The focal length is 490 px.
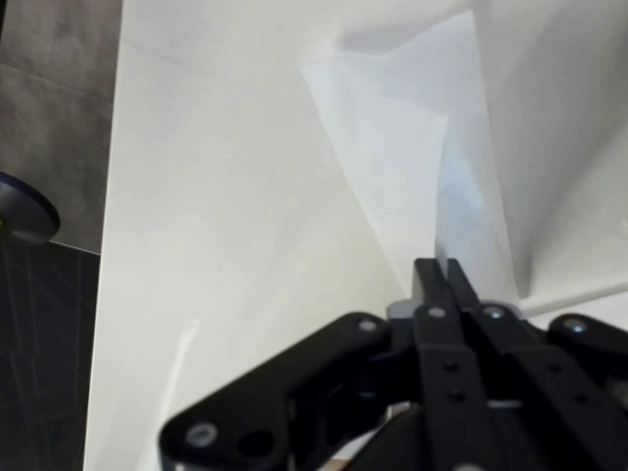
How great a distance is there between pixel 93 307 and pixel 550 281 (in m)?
2.356

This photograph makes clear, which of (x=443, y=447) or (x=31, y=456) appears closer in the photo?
(x=443, y=447)

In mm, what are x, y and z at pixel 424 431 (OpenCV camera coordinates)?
(19, 33, 82)

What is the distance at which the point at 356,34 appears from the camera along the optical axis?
22.4cm

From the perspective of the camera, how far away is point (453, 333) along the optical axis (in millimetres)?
116

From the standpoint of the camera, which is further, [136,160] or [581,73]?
[136,160]

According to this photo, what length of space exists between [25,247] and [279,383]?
7.320 ft

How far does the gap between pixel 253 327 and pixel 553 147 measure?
0.942 ft

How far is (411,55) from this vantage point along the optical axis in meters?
0.227

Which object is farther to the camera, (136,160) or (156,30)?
(136,160)

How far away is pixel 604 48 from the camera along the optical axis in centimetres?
21.4

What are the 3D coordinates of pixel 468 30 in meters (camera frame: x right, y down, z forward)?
(0.068, -0.091, 0.215)

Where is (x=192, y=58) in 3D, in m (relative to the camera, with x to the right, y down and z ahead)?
(-0.059, -0.086, 0.244)

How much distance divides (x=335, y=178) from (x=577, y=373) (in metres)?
0.213

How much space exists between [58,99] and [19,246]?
86.8 cm

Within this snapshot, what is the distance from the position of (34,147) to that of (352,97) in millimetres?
1595

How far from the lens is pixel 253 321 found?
43.1cm

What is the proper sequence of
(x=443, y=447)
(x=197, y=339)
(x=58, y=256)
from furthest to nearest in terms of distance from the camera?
(x=58, y=256), (x=197, y=339), (x=443, y=447)

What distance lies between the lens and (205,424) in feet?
0.291

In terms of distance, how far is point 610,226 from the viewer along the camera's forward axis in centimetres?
29.5

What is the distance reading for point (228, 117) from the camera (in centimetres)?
26.8

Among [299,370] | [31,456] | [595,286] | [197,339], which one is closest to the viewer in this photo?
[299,370]

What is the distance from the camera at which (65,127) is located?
149.8 cm
